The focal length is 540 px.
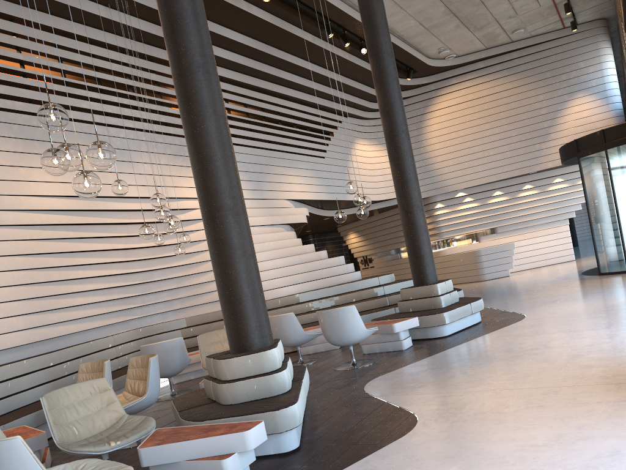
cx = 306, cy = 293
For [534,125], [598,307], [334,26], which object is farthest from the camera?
[534,125]

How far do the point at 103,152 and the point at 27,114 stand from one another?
15.9ft

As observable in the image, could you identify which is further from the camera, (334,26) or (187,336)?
(334,26)

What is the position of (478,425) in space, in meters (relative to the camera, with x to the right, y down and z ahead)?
(1.16, 0.89, 3.64)

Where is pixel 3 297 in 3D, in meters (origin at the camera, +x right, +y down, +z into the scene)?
(-3.54, 0.05, 6.30)

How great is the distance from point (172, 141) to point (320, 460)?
6867 millimetres

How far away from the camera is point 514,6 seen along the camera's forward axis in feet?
39.5

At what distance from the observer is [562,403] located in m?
3.72

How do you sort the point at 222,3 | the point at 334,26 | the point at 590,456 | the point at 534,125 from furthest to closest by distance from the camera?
the point at 534,125 → the point at 334,26 → the point at 222,3 → the point at 590,456

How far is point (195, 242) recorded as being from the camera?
927 centimetres

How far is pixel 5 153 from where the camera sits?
6.53m

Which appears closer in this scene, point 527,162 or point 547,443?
point 547,443

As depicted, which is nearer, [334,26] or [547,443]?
[547,443]

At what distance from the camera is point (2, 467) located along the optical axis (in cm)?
258

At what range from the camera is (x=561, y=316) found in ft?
23.3

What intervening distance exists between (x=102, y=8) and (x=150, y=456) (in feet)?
22.8

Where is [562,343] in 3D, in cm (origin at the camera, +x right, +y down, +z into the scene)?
(264, 51, 557)

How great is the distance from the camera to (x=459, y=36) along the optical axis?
13147 mm

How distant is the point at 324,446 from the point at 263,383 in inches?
26.8

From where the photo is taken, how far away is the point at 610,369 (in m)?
4.30

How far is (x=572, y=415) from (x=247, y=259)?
2.60 metres

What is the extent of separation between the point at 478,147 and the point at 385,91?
8060 mm

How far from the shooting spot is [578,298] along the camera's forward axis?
331 inches
